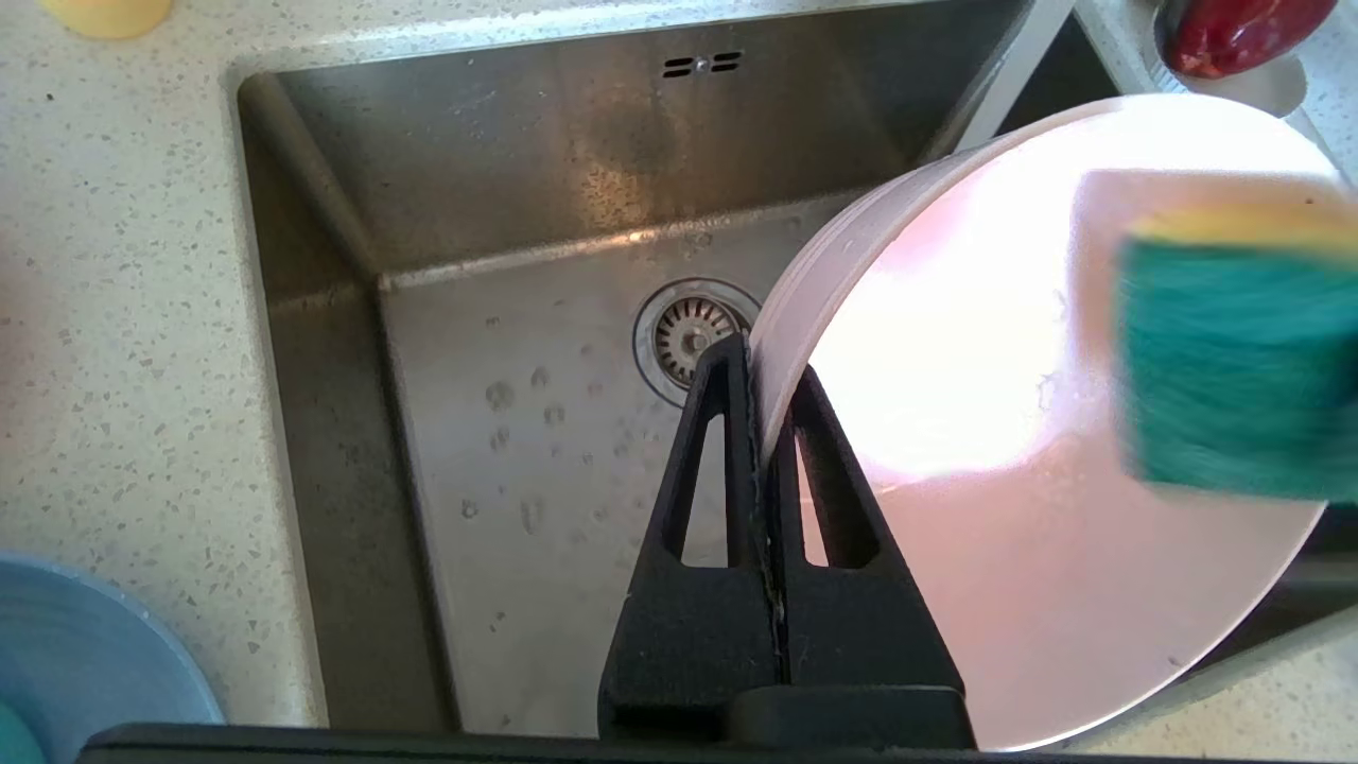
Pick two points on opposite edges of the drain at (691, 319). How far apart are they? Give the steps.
True span ≈ 10.1 cm
Edges: (643, 376), (725, 282)
Apparent span = sqrt((725 - 643)^2 + (376 - 282)^2) = 125 px
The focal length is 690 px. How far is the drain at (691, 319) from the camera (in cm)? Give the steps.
Distance = focal length * true span / apparent span = 690 * 10.1 / 125 = 55.8 cm
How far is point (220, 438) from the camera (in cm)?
27.6
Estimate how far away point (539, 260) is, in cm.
52.7
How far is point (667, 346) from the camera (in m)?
0.53
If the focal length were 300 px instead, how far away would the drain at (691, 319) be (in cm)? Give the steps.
Distance = focal length * true span / apparent span = 300 * 10.1 / 125 = 24.2 cm
